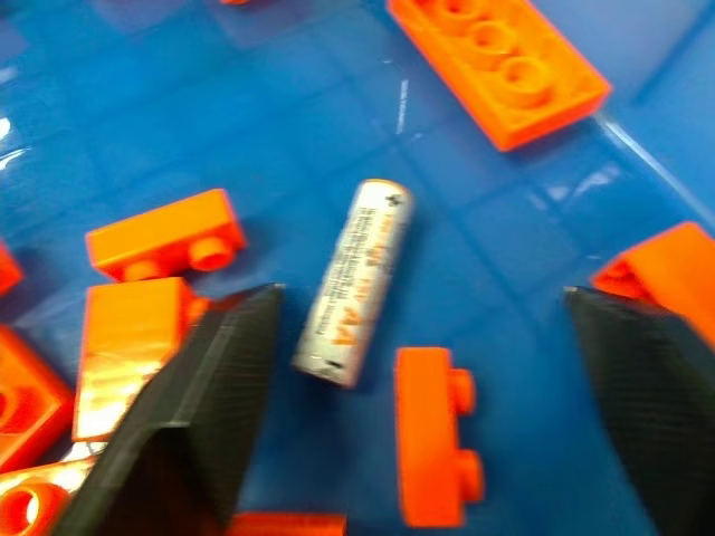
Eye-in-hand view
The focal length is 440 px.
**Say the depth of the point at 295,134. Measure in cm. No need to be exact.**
13 cm

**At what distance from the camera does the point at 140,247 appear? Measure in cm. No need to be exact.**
10 cm

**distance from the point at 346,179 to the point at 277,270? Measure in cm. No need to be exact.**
3 cm

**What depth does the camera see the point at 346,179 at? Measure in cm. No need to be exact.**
12 cm

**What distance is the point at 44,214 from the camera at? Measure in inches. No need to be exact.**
5 in

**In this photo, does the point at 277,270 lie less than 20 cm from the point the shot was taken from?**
yes

